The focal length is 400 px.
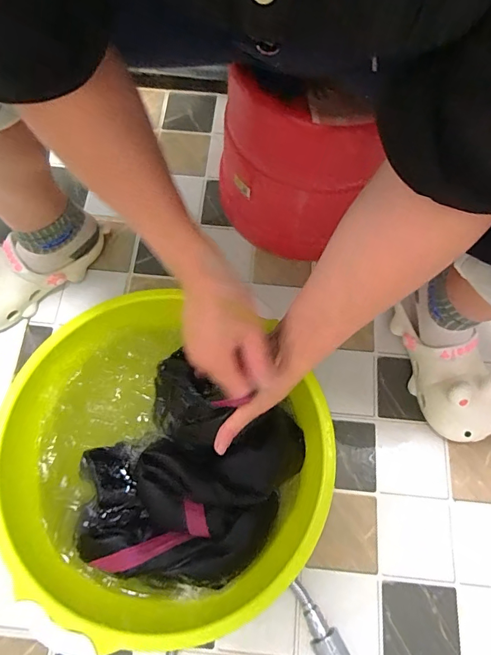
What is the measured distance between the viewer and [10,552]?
39.9 centimetres

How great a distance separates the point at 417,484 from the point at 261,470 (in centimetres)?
25.7

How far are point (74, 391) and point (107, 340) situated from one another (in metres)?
0.075

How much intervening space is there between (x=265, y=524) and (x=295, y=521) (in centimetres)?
4.1

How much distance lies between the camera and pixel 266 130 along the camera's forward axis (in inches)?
20.16

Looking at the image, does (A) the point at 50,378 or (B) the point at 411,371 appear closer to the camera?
(A) the point at 50,378

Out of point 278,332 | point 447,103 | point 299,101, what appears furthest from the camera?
point 299,101

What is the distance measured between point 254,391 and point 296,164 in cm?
31.7

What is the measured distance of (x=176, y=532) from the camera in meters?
0.439

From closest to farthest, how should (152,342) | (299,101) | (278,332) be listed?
(278,332), (299,101), (152,342)

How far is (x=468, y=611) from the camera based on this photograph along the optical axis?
502 millimetres

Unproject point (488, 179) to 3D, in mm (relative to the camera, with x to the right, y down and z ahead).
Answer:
(146, -89, 243)

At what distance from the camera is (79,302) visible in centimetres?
65.3

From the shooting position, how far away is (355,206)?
32.3cm

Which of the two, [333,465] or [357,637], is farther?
[357,637]

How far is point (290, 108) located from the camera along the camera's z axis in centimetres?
46.9

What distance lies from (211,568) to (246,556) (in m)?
0.040

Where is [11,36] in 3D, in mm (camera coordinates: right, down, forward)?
(-167, -208, 289)

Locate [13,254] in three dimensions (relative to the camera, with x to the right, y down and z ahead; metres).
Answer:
(-0.336, -0.106, 0.587)

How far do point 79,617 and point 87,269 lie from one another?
1.563ft

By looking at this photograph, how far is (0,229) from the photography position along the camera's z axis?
0.689m

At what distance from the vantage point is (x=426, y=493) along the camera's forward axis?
21.66 inches

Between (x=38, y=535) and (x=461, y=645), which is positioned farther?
(x=461, y=645)
